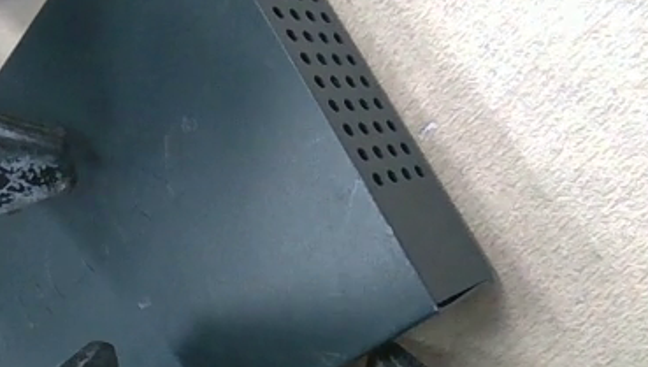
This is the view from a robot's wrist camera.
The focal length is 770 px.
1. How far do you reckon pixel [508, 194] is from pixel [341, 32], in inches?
Just about 1.7 in.
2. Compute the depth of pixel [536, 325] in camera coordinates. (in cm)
Looks like 14.1 cm.
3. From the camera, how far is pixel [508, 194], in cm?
It's about 14.1 cm away.
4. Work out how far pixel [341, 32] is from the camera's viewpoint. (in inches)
Maybe 5.9 in.
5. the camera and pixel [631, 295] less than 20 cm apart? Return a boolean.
true
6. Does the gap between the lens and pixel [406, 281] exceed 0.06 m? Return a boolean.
true
